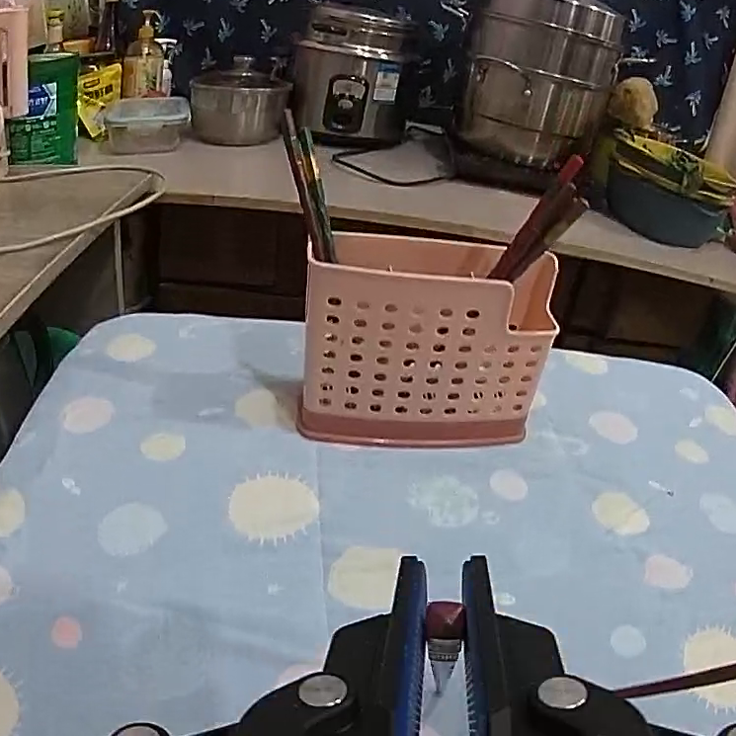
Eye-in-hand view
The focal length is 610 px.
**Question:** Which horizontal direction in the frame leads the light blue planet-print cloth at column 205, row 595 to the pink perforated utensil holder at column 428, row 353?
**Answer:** right

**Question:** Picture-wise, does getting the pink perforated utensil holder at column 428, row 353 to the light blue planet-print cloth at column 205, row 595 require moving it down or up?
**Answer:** down

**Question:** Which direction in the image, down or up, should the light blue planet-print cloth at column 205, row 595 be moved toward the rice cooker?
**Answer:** up

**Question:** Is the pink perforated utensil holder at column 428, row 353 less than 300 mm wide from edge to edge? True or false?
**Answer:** true

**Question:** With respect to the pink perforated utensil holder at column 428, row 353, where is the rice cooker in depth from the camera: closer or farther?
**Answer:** farther

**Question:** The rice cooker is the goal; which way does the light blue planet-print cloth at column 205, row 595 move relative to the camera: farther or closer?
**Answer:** farther

